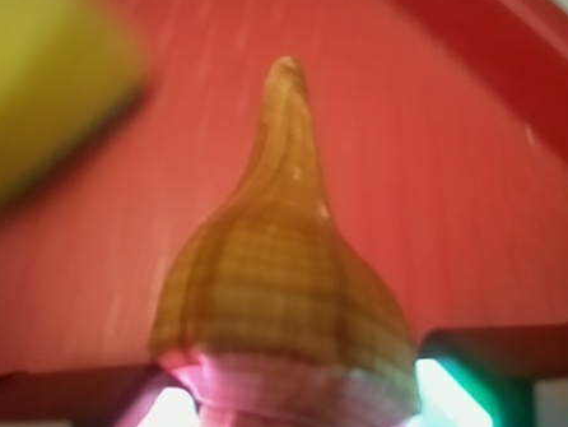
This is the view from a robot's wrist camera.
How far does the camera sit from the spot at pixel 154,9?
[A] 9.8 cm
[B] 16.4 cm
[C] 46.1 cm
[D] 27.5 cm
[A]
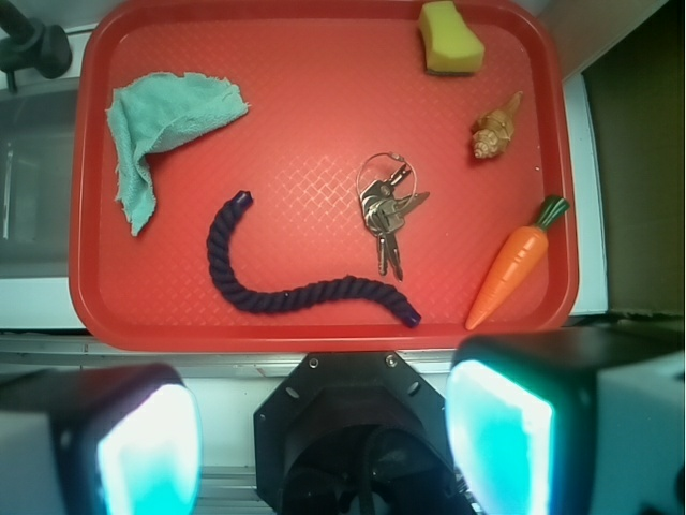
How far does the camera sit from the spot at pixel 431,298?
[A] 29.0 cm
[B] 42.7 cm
[A]
